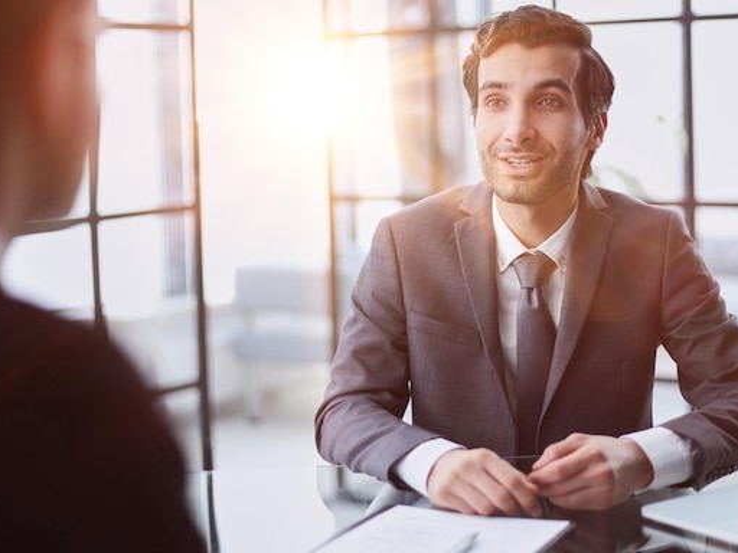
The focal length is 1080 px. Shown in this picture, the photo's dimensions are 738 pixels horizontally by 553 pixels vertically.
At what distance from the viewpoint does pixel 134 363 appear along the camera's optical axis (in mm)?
644

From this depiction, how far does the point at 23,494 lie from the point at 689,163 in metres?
2.67

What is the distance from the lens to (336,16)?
13.0ft

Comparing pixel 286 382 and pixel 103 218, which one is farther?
pixel 286 382

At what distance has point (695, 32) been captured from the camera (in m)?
3.04

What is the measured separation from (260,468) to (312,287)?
3541mm

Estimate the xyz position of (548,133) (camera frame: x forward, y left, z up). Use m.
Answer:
(1.88, -0.31, 0.25)

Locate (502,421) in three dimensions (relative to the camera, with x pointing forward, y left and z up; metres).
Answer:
(1.83, -0.23, -0.25)

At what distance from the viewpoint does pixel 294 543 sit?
52.5 inches

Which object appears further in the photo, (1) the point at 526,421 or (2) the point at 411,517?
(1) the point at 526,421

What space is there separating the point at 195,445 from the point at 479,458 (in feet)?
7.12

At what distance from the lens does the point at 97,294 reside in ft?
9.86

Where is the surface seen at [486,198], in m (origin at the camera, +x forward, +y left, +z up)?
(1.92, -0.21, 0.14)

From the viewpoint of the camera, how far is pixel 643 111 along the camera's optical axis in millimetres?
3593

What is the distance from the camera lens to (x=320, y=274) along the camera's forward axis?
533 centimetres

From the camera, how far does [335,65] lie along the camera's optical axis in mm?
3670

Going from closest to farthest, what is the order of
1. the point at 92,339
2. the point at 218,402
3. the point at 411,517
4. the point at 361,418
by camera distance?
the point at 92,339, the point at 411,517, the point at 361,418, the point at 218,402

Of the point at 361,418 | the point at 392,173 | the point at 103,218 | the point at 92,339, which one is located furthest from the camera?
the point at 392,173

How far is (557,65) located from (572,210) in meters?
0.26

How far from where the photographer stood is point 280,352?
536 centimetres

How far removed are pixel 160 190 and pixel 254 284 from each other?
30.3 inches

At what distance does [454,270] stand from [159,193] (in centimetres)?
398

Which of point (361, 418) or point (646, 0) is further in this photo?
point (646, 0)
